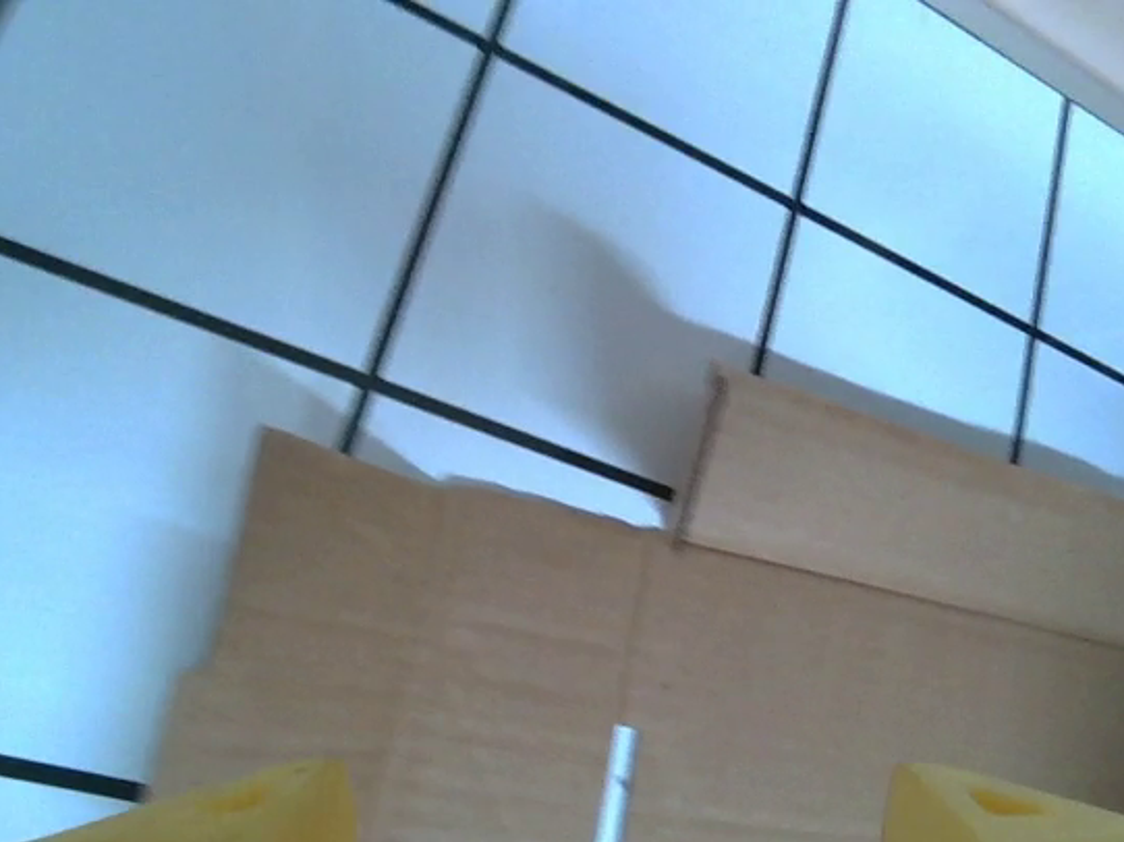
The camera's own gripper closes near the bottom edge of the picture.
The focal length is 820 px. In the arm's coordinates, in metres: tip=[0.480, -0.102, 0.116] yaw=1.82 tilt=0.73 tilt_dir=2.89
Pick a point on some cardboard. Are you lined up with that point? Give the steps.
Cardboard: pixel (455, 637)
Spot straight below the gripper: (432, 718)
Offset right in the picture ≈ 0.005 m
Offset up in the picture ≈ 0.018 m
Picture right, in the arm's axes = (cos(yaw), sin(yaw)) = (cos(1.82), sin(1.82)) = (-0.247, 0.969)
Picture up, in the arm's axes = (-sin(yaw), cos(yaw)) = (-0.969, -0.247)
Move = offset right * picture right + offset up * picture up = 0.005 * (-0.247, 0.969) + 0.018 * (-0.969, -0.247) = (-0.019, 0.000) m
Target = tip + move = (0.480, -0.102) + (-0.019, 0.000) = (0.461, -0.102) m
Length of the move = sqrt((-0.019)^2 + 0.000^2) = 0.019 m
Lined up (within 0.02 m)? 0.019 < 0.02, so yes
